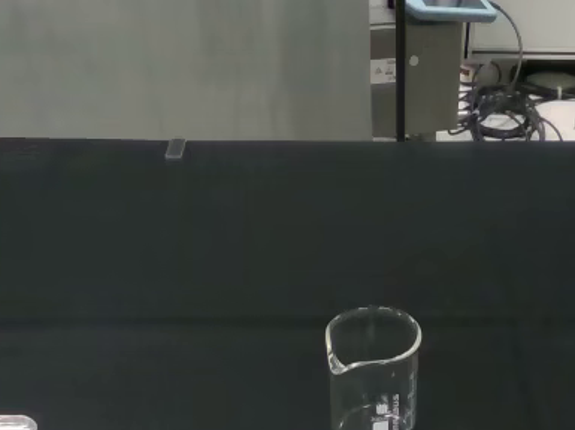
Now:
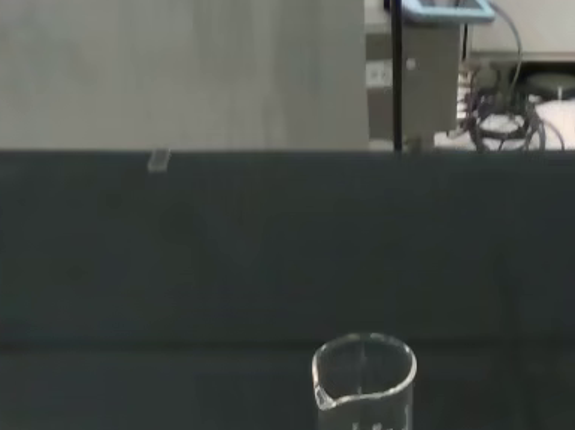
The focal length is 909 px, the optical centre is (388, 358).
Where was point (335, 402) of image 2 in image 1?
[346, 367]
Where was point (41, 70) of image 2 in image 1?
[56, 64]
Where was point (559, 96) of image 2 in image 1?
[558, 95]
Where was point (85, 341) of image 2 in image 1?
[110, 316]
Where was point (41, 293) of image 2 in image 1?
[67, 272]
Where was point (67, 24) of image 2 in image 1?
[83, 20]
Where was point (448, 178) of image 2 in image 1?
[451, 168]
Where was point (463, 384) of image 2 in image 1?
[464, 357]
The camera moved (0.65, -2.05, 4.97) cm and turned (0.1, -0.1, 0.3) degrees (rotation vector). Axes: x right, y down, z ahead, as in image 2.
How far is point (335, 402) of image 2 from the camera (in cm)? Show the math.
Same point in image 1: (346, 367)
Lens distortion: small
With the camera's turn undone = (346, 367) rotated by (-0.1, 0.1, -0.3) degrees = (348, 369)
Shift in y = 369 − 402 = -33 px
Pixels from centre = 369 − 358 = 11 px
Depth = (focal length × move down − pixels from centre × move ahead) ÷ shift = (909 × (-2.05) − 11 × 4.97) ÷ (-33) = (-1863.45 − 54.67) ÷ (-33) = -1918.12 ÷ (-33) = 58.1 cm
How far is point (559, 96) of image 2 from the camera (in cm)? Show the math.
Same point in image 1: (558, 95)
Lens distortion: small
With the camera's turn undone = (558, 95) rotated by (-0.1, 0.1, -0.3) degrees = (558, 96)
Shift in x = 558 − 559 = -1 px, too small to triangulate
Depth by eye ≈ 234.1 cm
